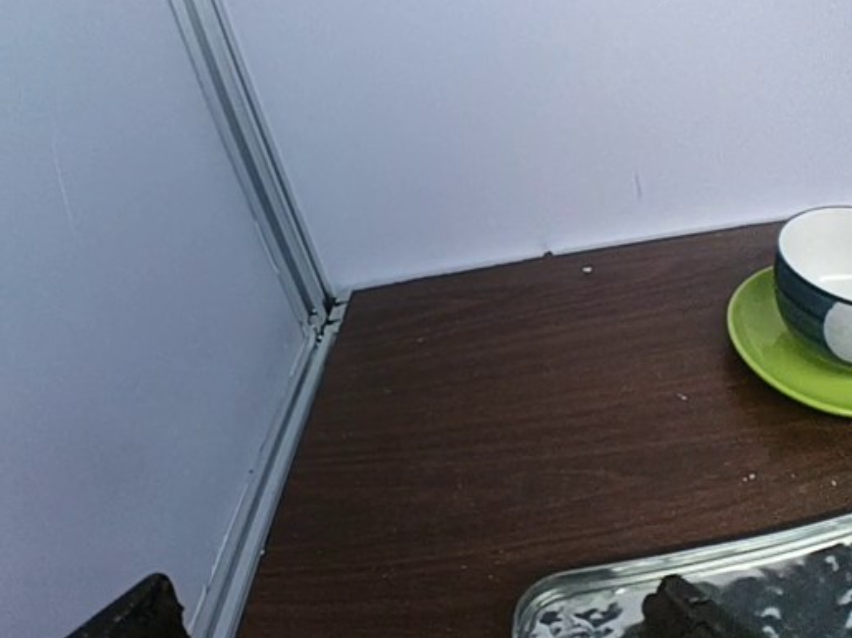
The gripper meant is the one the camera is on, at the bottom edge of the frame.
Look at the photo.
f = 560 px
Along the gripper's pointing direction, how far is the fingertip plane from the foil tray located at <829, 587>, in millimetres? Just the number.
47
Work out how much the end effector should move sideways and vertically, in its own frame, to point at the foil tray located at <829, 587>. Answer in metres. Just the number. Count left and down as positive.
[-0.173, 0.080]
